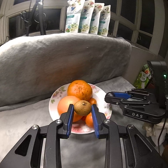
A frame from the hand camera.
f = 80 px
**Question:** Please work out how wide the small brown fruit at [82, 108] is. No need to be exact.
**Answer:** The small brown fruit at [82, 108]: about 1 inch.

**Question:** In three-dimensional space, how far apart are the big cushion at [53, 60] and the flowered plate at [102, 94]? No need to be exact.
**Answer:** Approximately 7 inches.

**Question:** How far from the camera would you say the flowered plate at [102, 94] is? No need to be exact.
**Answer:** 10 inches or so.

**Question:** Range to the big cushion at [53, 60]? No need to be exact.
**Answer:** Close to 7 inches.

